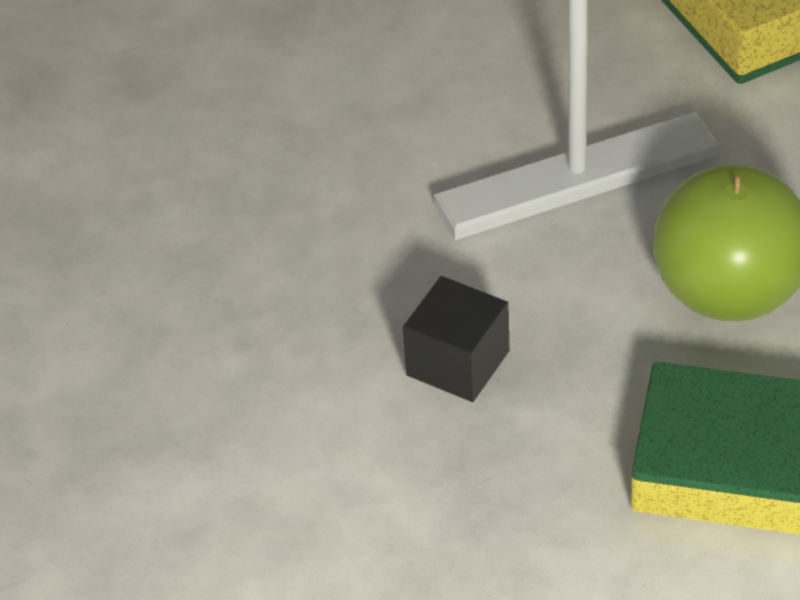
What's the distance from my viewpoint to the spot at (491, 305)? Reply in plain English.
I'd estimate 1.26 metres.
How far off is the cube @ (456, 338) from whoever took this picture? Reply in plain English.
1.25 metres, roughly.
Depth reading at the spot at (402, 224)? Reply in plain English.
Approximately 1.36 metres.
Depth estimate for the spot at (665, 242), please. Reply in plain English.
The spot at (665, 242) sits about 1.27 metres away.
